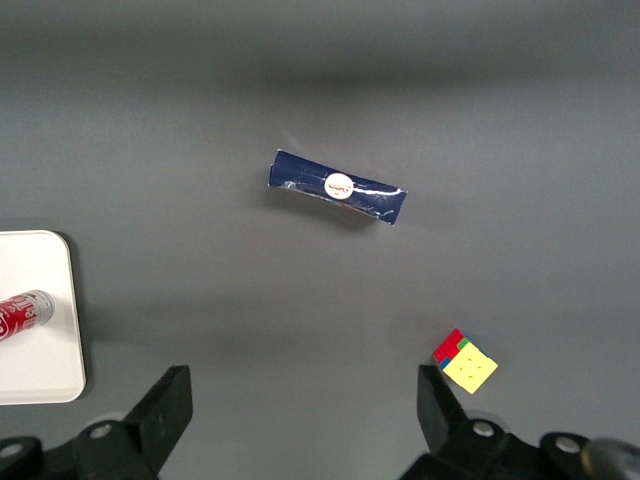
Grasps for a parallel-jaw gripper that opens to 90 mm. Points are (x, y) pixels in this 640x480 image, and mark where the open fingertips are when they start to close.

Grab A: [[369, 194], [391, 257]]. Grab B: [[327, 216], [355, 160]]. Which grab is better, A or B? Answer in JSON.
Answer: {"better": "B", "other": "finger_hits_object"}

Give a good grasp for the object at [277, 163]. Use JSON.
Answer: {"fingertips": [[329, 209], [343, 164]]}

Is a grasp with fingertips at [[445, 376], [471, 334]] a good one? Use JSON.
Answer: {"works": true}

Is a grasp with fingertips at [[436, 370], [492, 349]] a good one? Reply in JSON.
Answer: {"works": true}

